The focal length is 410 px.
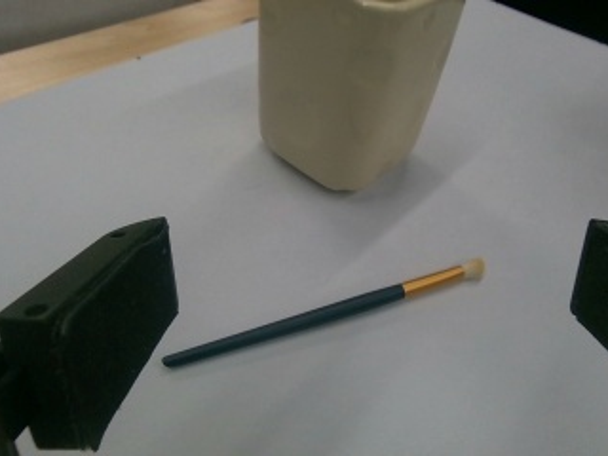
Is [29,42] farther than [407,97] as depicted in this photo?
Yes

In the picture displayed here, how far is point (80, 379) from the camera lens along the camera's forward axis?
6.4 centimetres

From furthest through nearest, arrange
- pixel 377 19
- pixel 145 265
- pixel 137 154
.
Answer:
pixel 137 154 → pixel 377 19 → pixel 145 265

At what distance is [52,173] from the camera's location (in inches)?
9.36

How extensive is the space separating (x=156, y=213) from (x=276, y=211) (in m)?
0.063

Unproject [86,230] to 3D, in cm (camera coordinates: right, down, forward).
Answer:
(-10.9, 0.1, 21.3)

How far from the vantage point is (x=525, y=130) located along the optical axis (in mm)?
308

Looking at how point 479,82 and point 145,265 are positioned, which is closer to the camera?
point 145,265

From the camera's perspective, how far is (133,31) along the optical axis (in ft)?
1.301

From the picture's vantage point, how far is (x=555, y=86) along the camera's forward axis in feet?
1.168

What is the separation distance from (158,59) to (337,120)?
0.196 m

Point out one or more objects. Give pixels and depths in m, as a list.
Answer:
- brush (308, 318): 0.185 m
- cup (356, 86): 0.185 m

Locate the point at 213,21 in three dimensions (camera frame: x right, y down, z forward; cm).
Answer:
(-9.0, -20.9, 42.2)

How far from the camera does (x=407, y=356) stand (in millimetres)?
182

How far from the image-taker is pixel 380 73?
0.586 feet

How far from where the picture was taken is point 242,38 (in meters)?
0.363

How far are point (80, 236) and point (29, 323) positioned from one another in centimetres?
16.9

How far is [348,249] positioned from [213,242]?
7.0 cm
